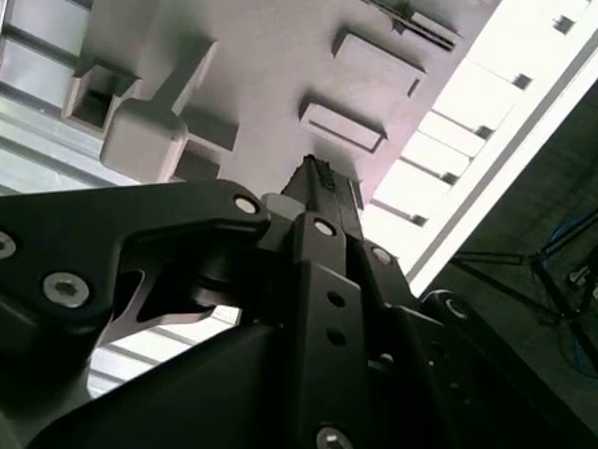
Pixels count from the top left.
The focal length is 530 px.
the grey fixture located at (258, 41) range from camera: 32 centimeters
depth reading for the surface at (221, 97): 34 centimeters
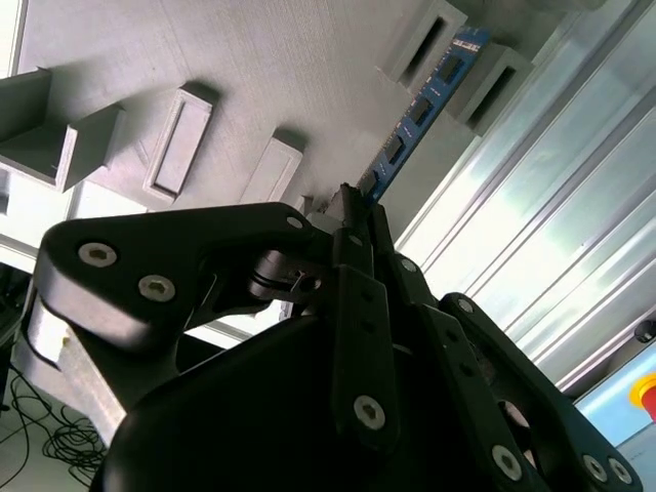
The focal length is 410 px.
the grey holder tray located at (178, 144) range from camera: 20 centimeters
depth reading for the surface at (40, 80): 18 centimeters
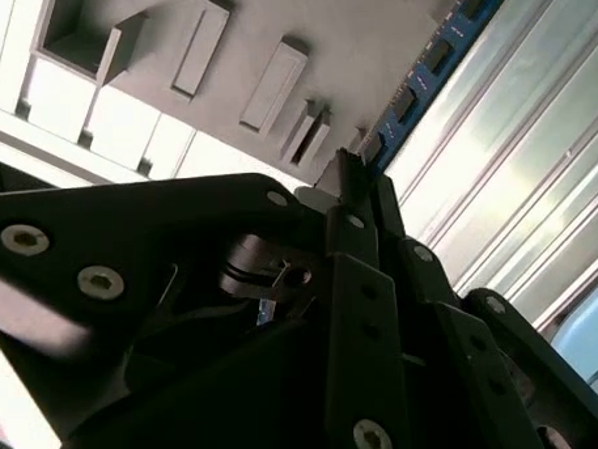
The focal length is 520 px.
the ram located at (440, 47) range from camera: 15 centimeters
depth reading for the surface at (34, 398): 7 centimeters
